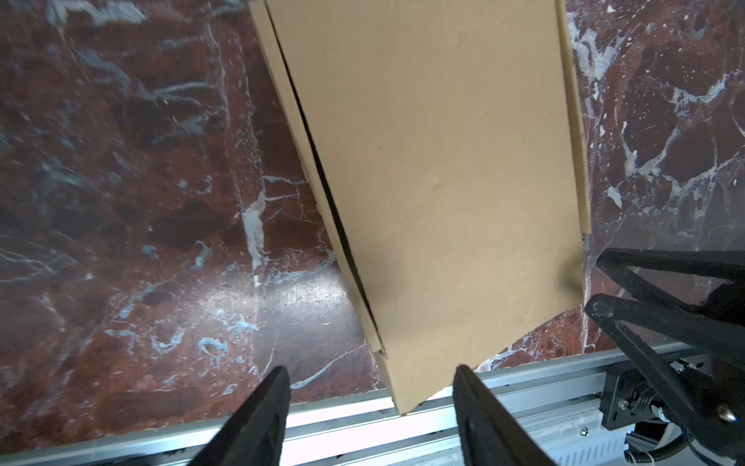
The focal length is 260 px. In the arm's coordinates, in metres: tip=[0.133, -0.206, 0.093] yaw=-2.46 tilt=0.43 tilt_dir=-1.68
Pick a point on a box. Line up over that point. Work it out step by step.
Box: at (428, 93)
Where the gripper would land: (327, 290)
Error right in the image ≈ 0.041 m
Error up in the image ≈ 0.106 m
Image right, in the arm's axes = (cos(yaw), sin(yaw)) = (cos(-2.46), sin(-2.46)) = (-0.777, -0.630)
Image up, in the arm's axes = (-sin(yaw), cos(yaw)) = (0.630, -0.777)
Move = error right × image right + error up × image up = 0.041 × (-0.777, -0.630) + 0.106 × (0.630, -0.777) = (0.035, -0.108) m
Goal = tip + move = (0.133, -0.206) + (0.035, -0.108) = (0.168, -0.314) m
Length of the move = √(0.035² + (-0.108)²) = 0.114 m
Lined up to begin with (within 0.02 m)? 0.114 ≥ 0.02, so no
